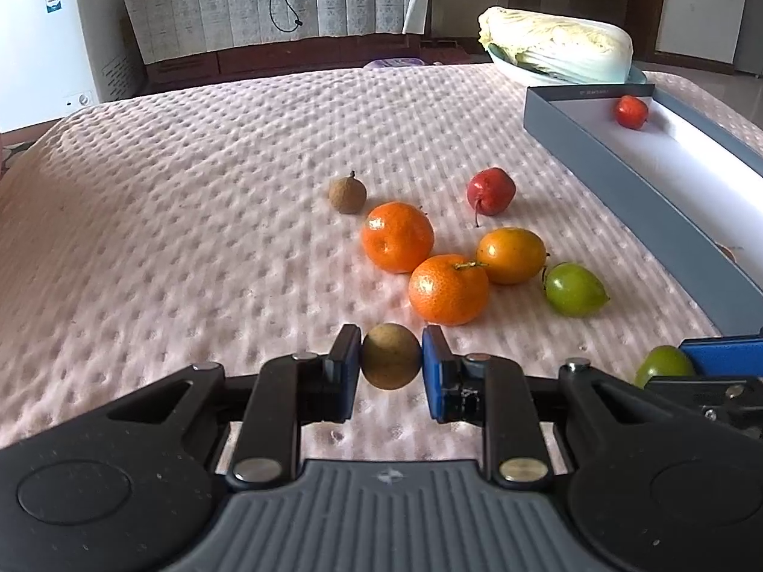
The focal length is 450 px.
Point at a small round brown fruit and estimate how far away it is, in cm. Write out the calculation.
Position in the image: (391, 356)
Endpoints: (391, 322), (391, 390)
Size in the image = 390 - 322 = 68 px
Physical size: about 2.3 cm
Distance from the camera = focal length * physical size / size in the image = 450 * 2.3 / 68 = 15.2 cm
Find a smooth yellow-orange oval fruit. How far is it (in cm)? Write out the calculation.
Position in the image: (511, 255)
Endpoints: (511, 227), (511, 285)
Size in the image = 285 - 227 = 58 px
Physical size: about 3.2 cm
Distance from the camera = focal length * physical size / size in the image = 450 * 3.2 / 58 = 24.8 cm
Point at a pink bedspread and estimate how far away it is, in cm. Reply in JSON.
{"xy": [151, 245], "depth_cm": 27.9}
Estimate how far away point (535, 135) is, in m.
0.390
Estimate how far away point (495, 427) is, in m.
0.073
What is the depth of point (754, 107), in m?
1.975
